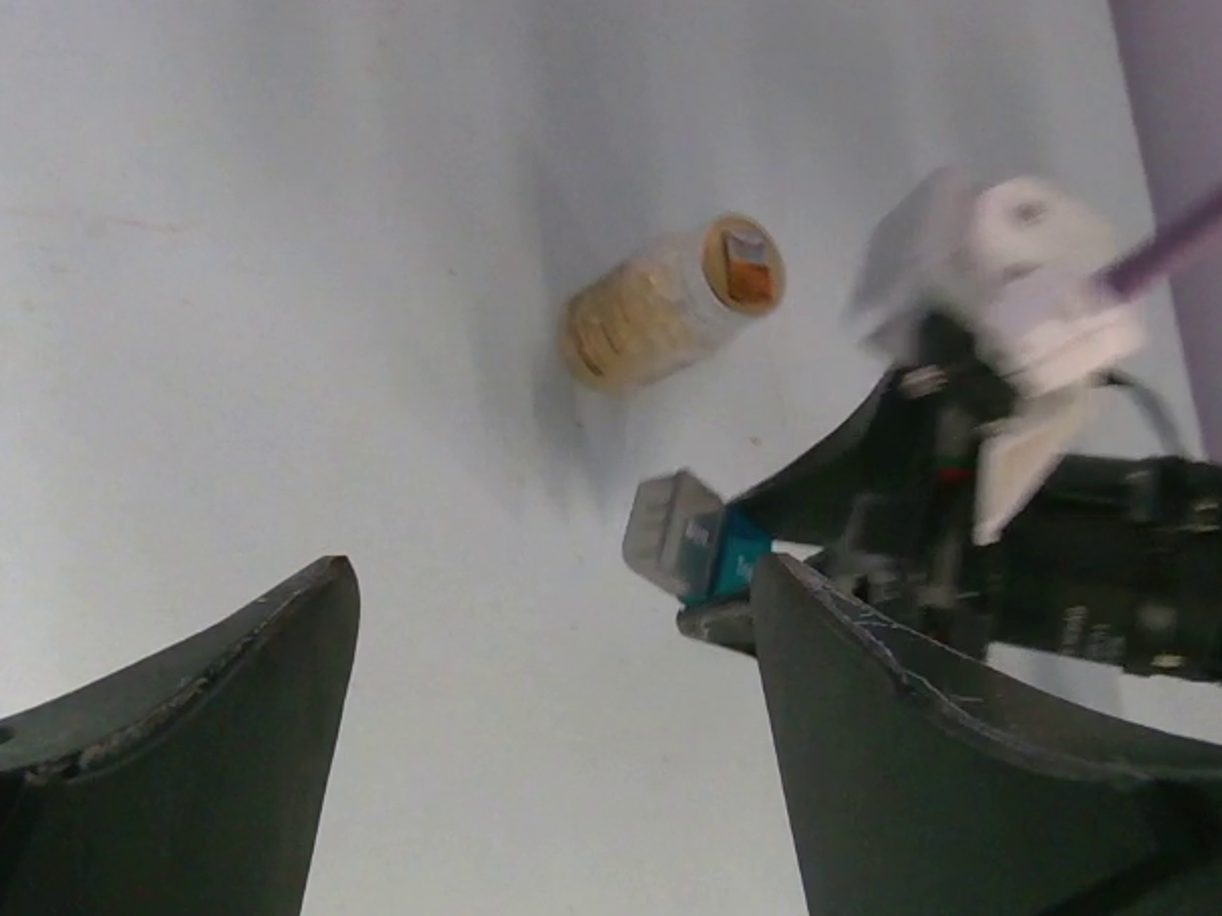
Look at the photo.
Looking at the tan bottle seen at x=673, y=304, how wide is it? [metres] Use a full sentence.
In reality, the tan bottle seen at x=673, y=304 is 0.046 metres wide.

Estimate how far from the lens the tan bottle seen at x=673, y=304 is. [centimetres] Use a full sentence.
The tan bottle seen at x=673, y=304 appears at a camera distance of 31.0 centimetres.

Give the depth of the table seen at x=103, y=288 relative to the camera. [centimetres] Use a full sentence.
The range from the camera to the table seen at x=103, y=288 is 28.5 centimetres.

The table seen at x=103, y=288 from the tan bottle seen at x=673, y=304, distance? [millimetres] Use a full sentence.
As the crow flies, the table seen at x=103, y=288 to the tan bottle seen at x=673, y=304 is 193 millimetres.

